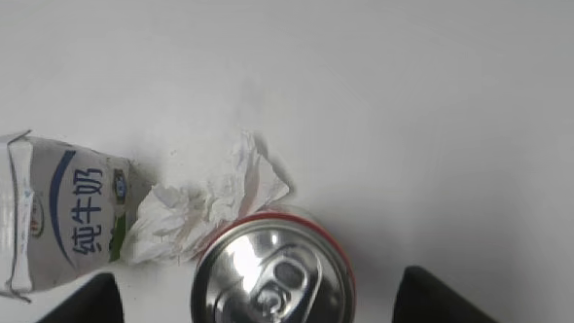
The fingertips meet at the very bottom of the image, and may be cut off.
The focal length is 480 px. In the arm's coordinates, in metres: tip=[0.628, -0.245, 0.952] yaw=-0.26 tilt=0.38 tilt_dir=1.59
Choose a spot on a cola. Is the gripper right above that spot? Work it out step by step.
Cola: at (274, 299)
Where the gripper would land: (269, 282)
Error right in the picture: about 0.001 m
Error up in the picture: about -0.005 m
Picture right, in the arm's axes = (cos(yaw), sin(yaw)) = (cos(-0.26), sin(-0.26)) = (0.966, -0.257)
Picture up, in the arm's axes = (-sin(yaw), cos(yaw)) = (0.257, 0.966)
Move = error right * picture right + error up * picture up = 0.001 * (0.966, -0.257) + (-0.005) * (0.257, 0.966) = (0.000, -0.005) m
Goal = tip + move = (0.628, -0.245) + (0.000, -0.005) = (0.628, -0.250) m
Length of the move = sqrt(0.000^2 + (-0.005)^2) = 0.005 m
Lined up (within 0.02 m)? 0.005 < 0.02, so yes
